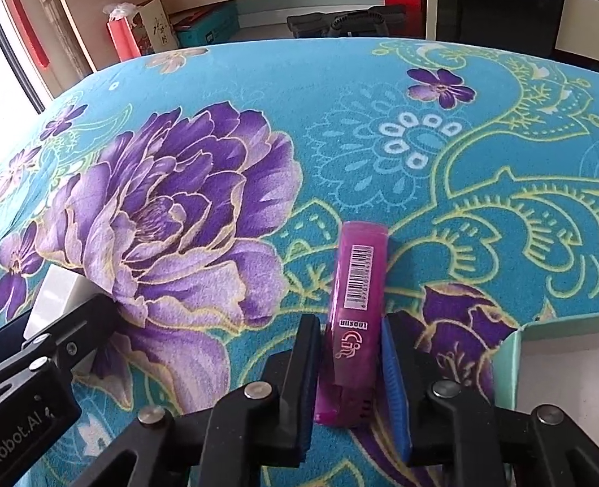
Length of the straight line joining the adjacent white box at (517, 356) and pixel (399, 336)? Report lengths in millimetres. Just the number. -> 37
Need depth of the magenta lighter at (354, 317) from the camera. Report lengths in millimetres. Just the number. -> 115
How far does the adjacent white box at (517, 356) lie from the point of view of this shot? Report lengths in millimetres. Just the number. -> 81
what is the distance from camera to pixel (421, 234) minus the distance to pixel (395, 324)
Report lengths in millimetres. Just the number. -> 36
Please report the distance between the lens and pixel (399, 336). Report lengths in millimetres. Just the number. -> 99
Tell me how far into the scene pixel (231, 70) sits, measured from the camera. Report lengths in millimetres. Just the number. -> 259
